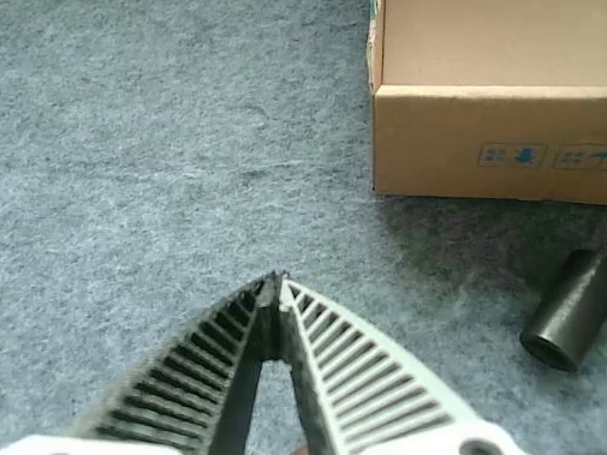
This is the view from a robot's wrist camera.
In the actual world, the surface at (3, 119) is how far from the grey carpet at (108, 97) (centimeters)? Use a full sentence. Measured in 3D, the distance from the surface at (3, 119) to the grey carpet at (108, 97) is 5.0 centimetres.
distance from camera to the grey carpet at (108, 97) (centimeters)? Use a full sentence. The camera sees the grey carpet at (108, 97) at a depth of 24.6 centimetres.
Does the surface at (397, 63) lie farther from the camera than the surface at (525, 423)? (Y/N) Y
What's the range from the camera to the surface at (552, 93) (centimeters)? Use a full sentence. In this image, the depth of the surface at (552, 93) is roughly 14.2 centimetres.
